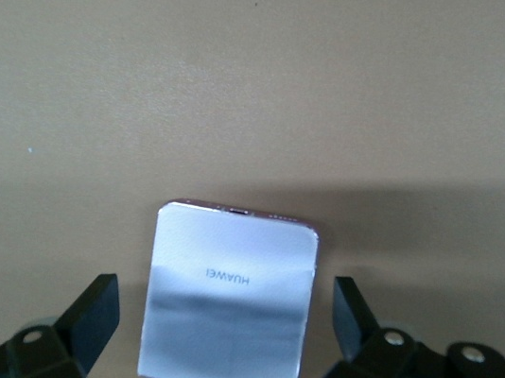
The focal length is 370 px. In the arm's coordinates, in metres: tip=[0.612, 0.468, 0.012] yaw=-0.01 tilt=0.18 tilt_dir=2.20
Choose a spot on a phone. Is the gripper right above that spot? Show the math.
Phone: at (229, 288)
Spot straight below the gripper: (229, 285)
Error right in the picture: about 0.000 m
Error up in the picture: about -0.002 m
Picture right, in the arm's axes = (cos(yaw), sin(yaw)) = (cos(-0.01), sin(-0.01)) = (1.000, -0.010)
Picture up, in the arm's axes = (-sin(yaw), cos(yaw)) = (0.010, 1.000)
Move = error right * picture right + error up * picture up = 0.000 * (1.000, -0.010) + (-0.002) * (0.010, 1.000) = (0.000, -0.002) m
Goal = tip + move = (0.612, 0.468) + (0.000, -0.002) = (0.612, 0.466) m
Distance to move = sqrt(0.000^2 + (-0.002)^2) = 0.002 m
Lined up (within 0.02 m)? 0.002 < 0.02, so yes
